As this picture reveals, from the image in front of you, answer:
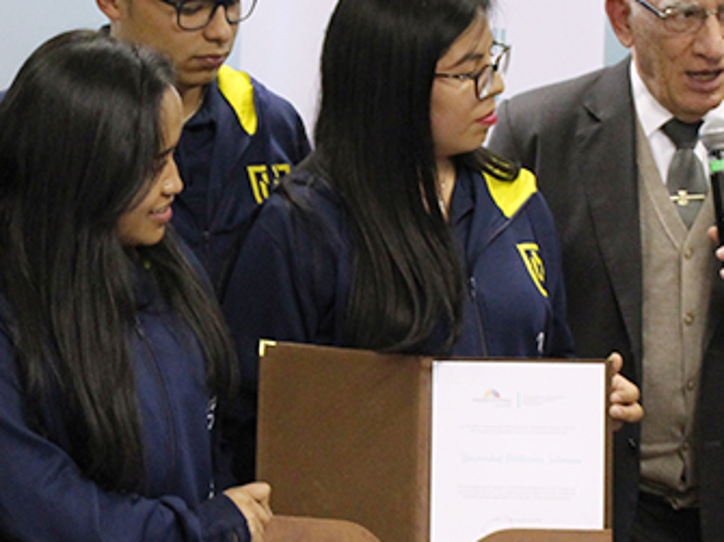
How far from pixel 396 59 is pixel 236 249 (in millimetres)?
463

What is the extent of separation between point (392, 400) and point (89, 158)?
1.72 ft

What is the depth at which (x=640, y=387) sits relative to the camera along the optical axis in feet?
9.13

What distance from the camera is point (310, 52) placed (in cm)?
394

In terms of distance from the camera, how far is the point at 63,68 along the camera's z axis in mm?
2317

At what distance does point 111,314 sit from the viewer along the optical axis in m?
2.29

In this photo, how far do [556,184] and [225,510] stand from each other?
0.83m

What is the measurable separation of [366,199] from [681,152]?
0.55 m

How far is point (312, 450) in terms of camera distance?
7.93ft

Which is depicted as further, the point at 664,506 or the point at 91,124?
the point at 664,506

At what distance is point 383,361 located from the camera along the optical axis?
2.42m

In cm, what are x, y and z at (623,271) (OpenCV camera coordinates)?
(40, 0, 275)

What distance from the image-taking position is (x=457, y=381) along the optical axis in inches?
95.7

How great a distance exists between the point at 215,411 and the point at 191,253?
0.24 meters

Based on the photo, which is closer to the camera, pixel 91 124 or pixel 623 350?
pixel 91 124

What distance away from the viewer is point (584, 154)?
2.83 metres

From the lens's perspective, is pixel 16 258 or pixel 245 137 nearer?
pixel 16 258

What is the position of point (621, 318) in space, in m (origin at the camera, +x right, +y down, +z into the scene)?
(0.40, 0.07, 2.76)

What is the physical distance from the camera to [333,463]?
2.42 meters

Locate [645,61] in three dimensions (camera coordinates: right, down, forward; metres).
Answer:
(0.44, -0.33, 2.84)

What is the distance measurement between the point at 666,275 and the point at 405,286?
506 mm
